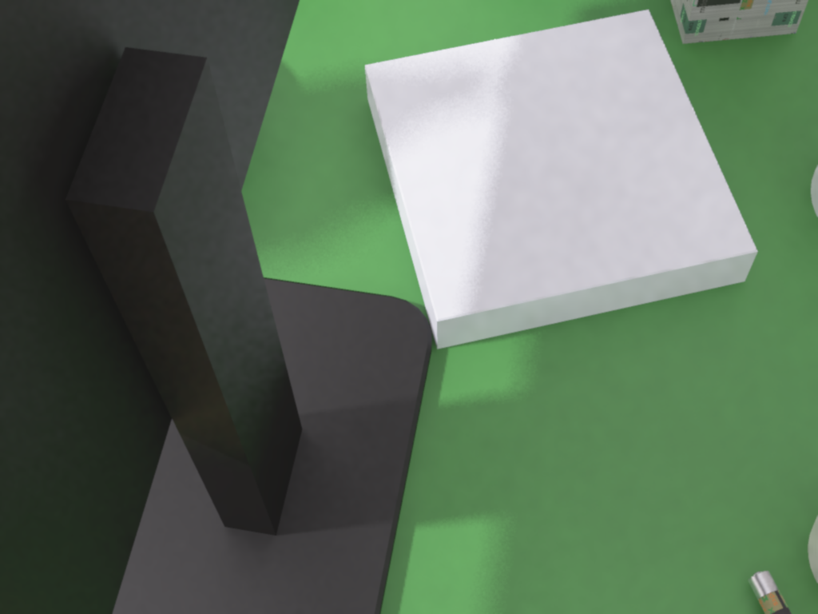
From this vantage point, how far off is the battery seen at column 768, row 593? 53.4 centimeters
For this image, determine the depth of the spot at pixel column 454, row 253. 60.2 centimeters
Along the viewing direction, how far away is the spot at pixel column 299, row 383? 59.2 centimeters
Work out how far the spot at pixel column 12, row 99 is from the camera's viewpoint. 28.5 centimeters
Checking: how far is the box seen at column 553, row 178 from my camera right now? 62.4 centimeters
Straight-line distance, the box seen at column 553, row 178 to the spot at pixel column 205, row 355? 28.5 centimeters
